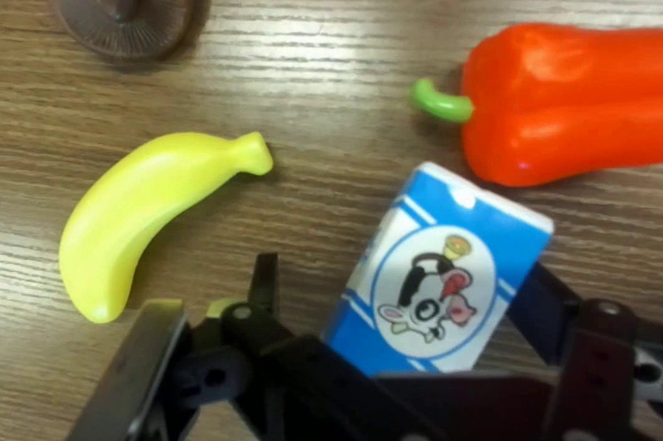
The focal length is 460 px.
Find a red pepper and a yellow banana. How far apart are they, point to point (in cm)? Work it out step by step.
Red pepper: at (584, 106), depth ≈ 12.4 cm
Yellow banana: at (155, 210), depth ≈ 16.9 cm
Gap across the image ≈ 13.5 cm
Depth gap = 16.9 − 12.4 = 4.5 cm
Total distance = √(gap across the image² + depth gap²) = √(13.5² + 4.5²) = 14.2 cm
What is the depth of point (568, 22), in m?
0.159
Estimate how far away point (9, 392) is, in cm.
20.8
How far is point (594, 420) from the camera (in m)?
0.073
